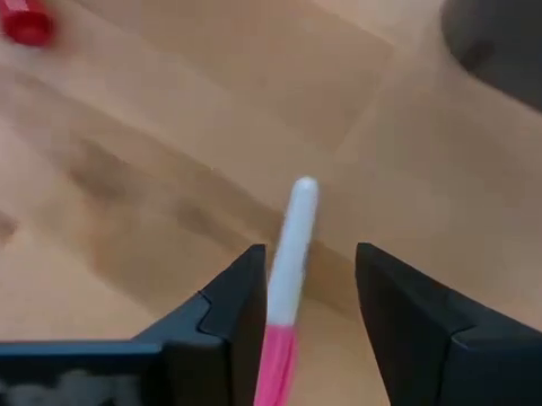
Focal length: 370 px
> Depth to the pink-and-white marker at <291, 259>, please. I need it in cm. Digits only.
13.1
> Point <44, 264> to the pink-and-white marker at <291, 259>, how far in cm? Digits only.
9.9
> Judging by depth only, is point <449, 371> nearer to the viewer than point <44, 264>? Return a boolean.
true
